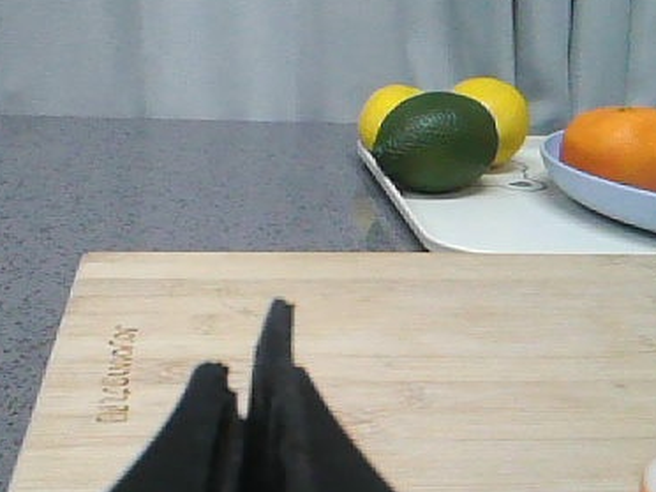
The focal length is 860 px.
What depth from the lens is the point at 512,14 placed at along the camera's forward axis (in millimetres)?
780

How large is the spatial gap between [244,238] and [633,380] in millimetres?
232

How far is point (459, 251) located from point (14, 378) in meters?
0.231

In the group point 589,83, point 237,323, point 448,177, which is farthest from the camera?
point 589,83

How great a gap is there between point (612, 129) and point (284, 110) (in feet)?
1.069

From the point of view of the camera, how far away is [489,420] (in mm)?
292

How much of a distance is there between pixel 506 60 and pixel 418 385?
0.544 m

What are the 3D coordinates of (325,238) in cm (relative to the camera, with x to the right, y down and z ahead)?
(-0.2, -0.4, 49.6)

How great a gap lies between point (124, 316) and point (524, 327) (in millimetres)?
163

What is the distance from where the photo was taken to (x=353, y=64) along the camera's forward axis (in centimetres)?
78.5

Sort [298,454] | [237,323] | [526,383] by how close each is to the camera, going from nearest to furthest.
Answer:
[298,454] → [526,383] → [237,323]

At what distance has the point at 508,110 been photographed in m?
0.627

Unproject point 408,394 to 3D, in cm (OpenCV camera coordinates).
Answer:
(2.8, 5.1, 30.4)

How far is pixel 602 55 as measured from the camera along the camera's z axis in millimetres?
824

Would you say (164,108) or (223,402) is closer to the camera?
(223,402)

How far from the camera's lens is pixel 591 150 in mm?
552

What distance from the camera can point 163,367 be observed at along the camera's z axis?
0.307 m

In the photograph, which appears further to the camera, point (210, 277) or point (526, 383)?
point (210, 277)

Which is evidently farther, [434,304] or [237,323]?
[434,304]

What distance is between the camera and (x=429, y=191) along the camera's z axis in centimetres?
58.1

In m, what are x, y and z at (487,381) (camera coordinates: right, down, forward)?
(0.057, 0.048, 0.317)

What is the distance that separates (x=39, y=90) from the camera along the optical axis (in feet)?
2.431

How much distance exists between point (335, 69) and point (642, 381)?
514mm
